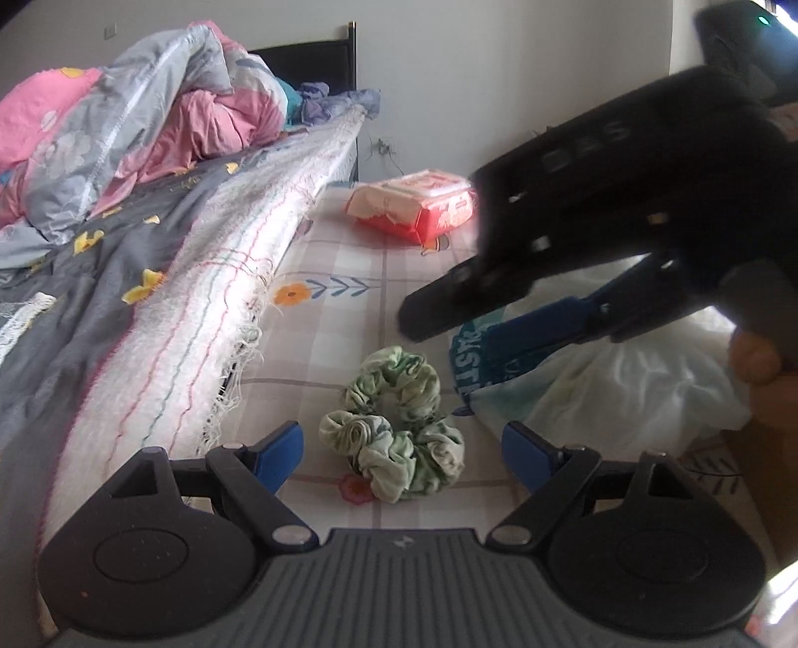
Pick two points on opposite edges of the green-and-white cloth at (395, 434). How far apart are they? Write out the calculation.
True span ≈ 6.1 cm
Opposite edges: (358, 471), (439, 391)
Apparent span = √((439 - 358)² + (471 - 391)²) = 114 px
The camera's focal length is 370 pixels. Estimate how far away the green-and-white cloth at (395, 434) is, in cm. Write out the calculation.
Depth = focal length × true span / apparent span = 370 × 6.1 / 114 = 19.8 cm
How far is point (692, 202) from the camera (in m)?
0.062
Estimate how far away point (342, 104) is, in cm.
124.5
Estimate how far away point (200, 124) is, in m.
0.716
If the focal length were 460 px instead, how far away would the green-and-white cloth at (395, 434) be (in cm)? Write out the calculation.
Depth = focal length × true span / apparent span = 460 × 6.1 / 114 = 24.6 cm
